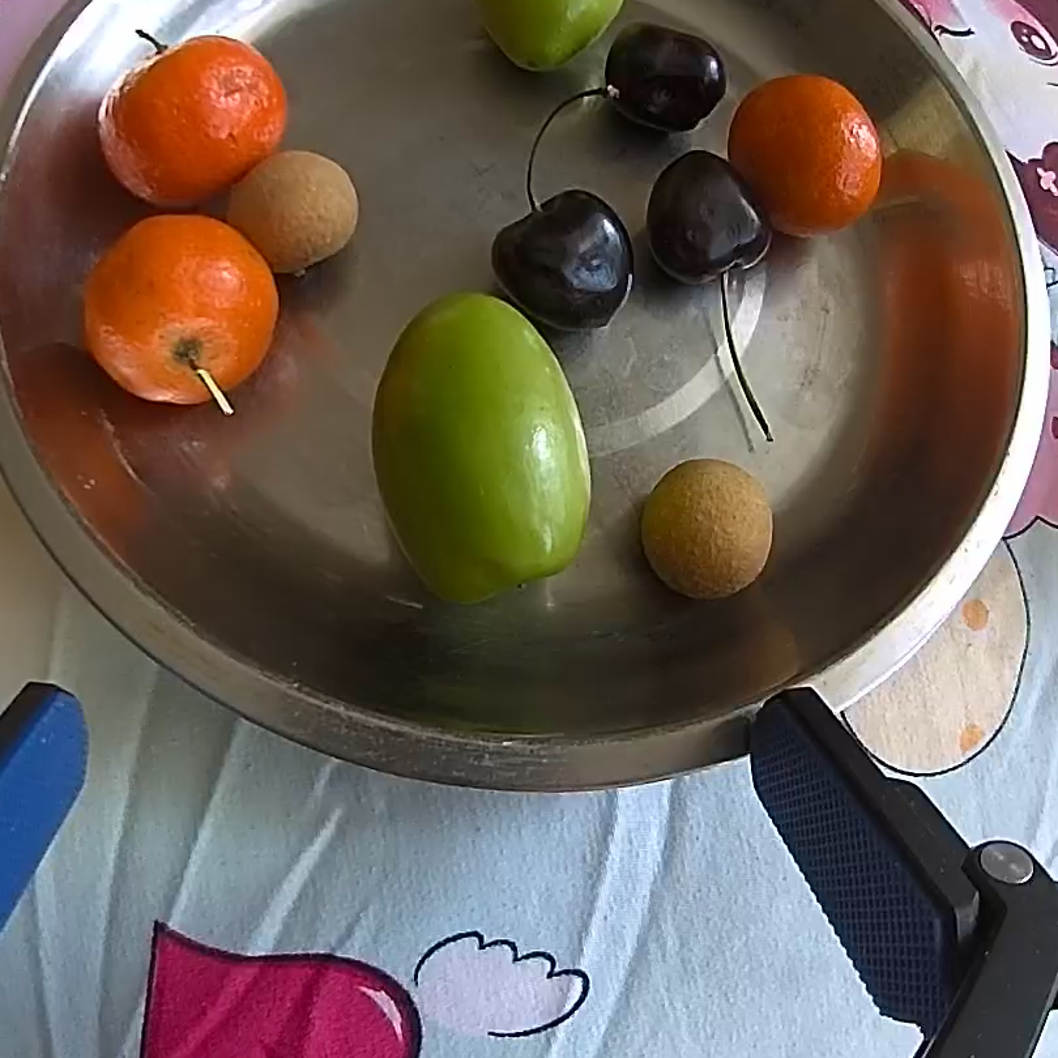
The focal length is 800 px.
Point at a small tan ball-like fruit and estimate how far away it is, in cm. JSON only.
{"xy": [705, 515], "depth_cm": 13.3}
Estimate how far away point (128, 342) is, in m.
0.14
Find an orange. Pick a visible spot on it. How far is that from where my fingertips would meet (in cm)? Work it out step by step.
Where the fingertips would meet: pixel (419, 675), depth ≈ 12.9 cm
Orange: pixel (183, 297), depth ≈ 13.6 cm
Forward = object depth - fingertip depth = 13.6 - 12.9 = 0.7 cm
Right of the fingertips ≈ -4.2 cm
Down from the fingertips ≈ -6.4 cm
Straight-line distance = √(forward² + right² + down²) = √(0.7² + (-4.2)² + (-6.4)²) = 7.7 cm
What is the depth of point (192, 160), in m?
0.15
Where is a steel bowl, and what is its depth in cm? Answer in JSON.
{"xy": [240, 550], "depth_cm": 14.8}
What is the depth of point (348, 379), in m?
0.17
